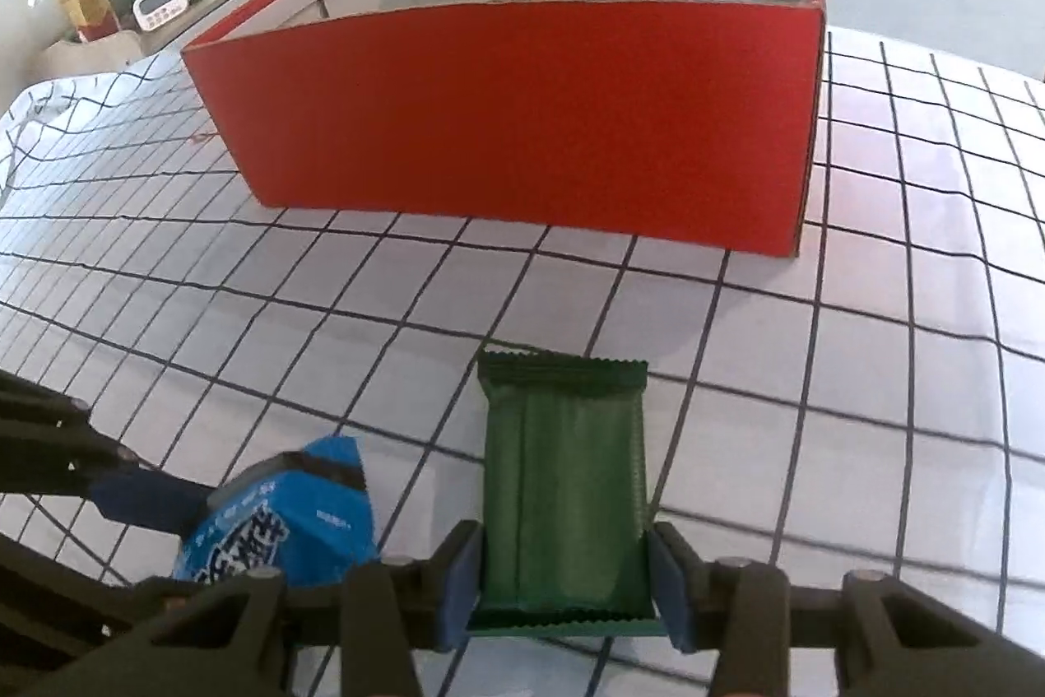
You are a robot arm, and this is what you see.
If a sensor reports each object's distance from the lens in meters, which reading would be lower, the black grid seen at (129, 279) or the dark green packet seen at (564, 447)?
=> the dark green packet
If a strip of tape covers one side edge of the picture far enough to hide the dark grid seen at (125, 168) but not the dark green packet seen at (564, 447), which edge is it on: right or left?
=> left
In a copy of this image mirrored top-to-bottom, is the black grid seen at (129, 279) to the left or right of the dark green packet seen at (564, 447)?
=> left
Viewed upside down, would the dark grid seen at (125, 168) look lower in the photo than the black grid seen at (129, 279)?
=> yes
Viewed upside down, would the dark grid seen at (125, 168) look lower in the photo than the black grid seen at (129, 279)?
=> yes
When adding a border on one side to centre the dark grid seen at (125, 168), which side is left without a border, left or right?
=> right
